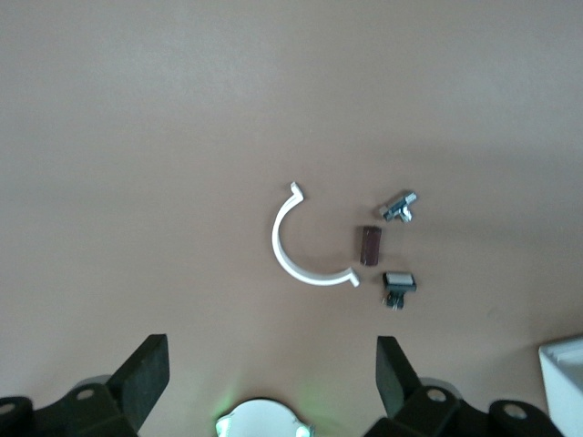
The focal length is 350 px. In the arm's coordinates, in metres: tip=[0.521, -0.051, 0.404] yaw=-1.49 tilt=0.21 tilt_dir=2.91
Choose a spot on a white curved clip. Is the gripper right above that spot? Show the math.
White curved clip: at (302, 275)
Going straight down, the gripper lands at: (304, 187)
Offset right in the picture ≈ -0.004 m
Offset up in the picture ≈ -0.147 m
Picture right, in the arm's axes = (cos(yaw), sin(yaw)) = (cos(-1.49), sin(-1.49)) = (0.081, -0.997)
Picture up, in the arm's axes = (-sin(yaw), cos(yaw)) = (0.997, 0.081)
Move = offset right · picture right + offset up · picture up = -0.004 · (0.081, -0.997) + (-0.147) · (0.997, 0.081) = (-0.147, -0.008) m
New position = tip + move = (0.521, -0.051) + (-0.147, -0.008) = (0.374, -0.059) m
Distance to move = √((-0.147)² + (-0.008)²) = 0.147 m
Lined up (within 0.02 m)? 0.147 ≥ 0.02, so no
